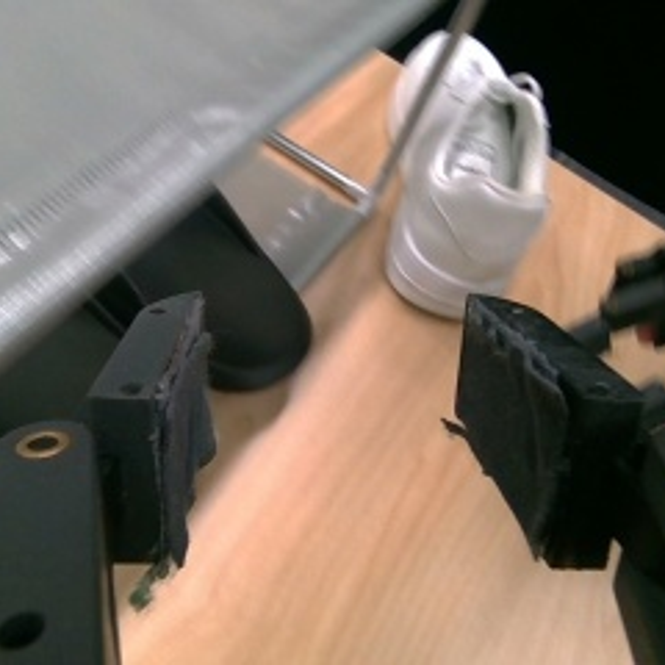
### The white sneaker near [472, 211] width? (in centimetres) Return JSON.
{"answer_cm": 8.4}

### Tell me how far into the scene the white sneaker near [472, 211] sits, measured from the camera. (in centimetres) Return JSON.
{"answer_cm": 34.4}

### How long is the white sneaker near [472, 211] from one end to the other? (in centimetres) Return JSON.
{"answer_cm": 16.6}

